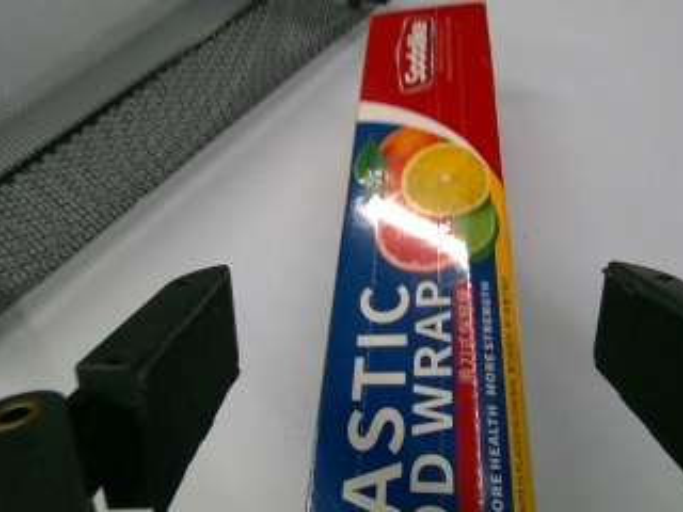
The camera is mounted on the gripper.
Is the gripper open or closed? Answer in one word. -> Open
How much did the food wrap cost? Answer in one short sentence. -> I can't tell the price from the photo.
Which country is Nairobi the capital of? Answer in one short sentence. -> Nairobi is the capital of Kenya.
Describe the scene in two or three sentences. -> A long, colorful box of plastic food wrap lies on a white surface, with citrus fruit pictured on its blue, red and yellow packaging. Black gripper fingers are visible on the left and right sides. A gray mesh material runs along the upper left.
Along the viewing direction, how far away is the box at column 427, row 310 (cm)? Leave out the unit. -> 12.9
